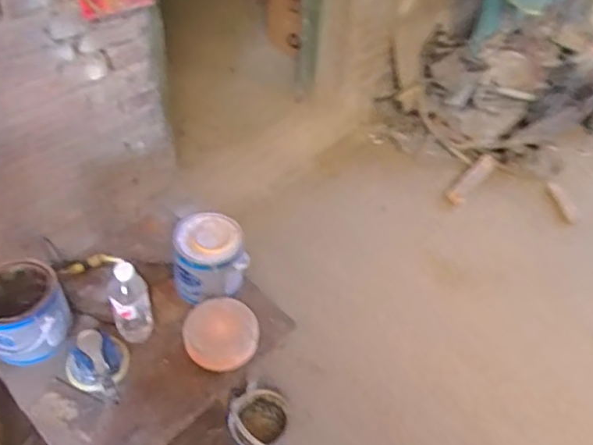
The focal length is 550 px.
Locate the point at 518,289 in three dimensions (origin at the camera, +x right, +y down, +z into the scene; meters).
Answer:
(0.799, 0.240, 1.961)

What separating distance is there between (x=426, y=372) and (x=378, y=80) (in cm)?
145.3

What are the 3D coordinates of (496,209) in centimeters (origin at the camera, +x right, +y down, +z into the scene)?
(82.7, -5.3, 224.6)

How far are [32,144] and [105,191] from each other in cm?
28.3

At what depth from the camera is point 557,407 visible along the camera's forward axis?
1.67 metres

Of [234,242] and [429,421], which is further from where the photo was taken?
[429,421]

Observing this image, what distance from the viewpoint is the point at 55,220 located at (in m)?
1.54

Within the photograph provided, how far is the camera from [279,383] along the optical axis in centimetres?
158.9

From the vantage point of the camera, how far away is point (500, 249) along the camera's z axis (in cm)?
209.9

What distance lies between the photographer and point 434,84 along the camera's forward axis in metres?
2.54

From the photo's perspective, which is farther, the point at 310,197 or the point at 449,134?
the point at 449,134

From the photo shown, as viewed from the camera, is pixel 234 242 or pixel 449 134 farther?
pixel 449 134

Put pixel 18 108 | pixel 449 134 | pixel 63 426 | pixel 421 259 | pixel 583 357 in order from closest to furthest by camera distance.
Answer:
pixel 63 426 → pixel 18 108 → pixel 583 357 → pixel 421 259 → pixel 449 134

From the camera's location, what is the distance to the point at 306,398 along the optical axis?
1.59 meters

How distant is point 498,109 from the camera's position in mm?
2720

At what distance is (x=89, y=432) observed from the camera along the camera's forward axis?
111.3 cm

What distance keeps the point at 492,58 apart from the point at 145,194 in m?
1.73

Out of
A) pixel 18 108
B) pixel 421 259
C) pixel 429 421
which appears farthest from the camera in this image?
pixel 421 259

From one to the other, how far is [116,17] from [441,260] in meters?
1.38

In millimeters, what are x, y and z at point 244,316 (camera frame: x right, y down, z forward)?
(-110, 200, 1179)

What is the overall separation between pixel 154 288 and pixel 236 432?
0.42 m

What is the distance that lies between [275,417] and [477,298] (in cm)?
84.4

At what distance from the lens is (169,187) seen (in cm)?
189.0
